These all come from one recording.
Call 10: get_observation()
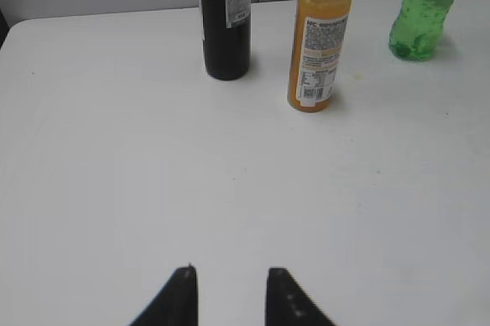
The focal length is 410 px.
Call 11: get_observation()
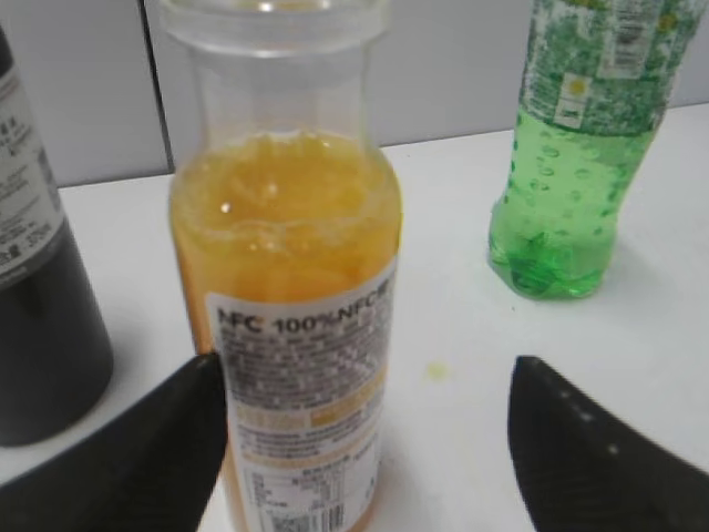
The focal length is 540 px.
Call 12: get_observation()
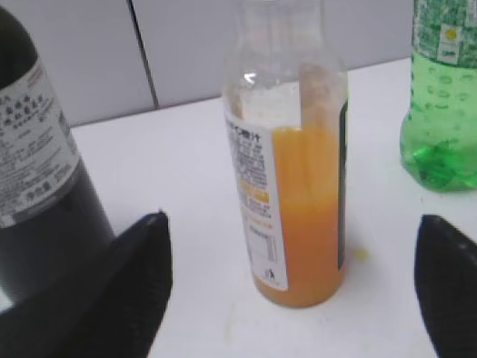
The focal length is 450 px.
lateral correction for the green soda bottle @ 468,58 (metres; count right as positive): +0.094
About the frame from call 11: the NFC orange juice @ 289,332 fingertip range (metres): 0.024
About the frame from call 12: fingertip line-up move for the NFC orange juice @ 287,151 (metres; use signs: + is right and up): (+0.000, +0.002)
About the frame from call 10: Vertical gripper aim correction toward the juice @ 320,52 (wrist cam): up
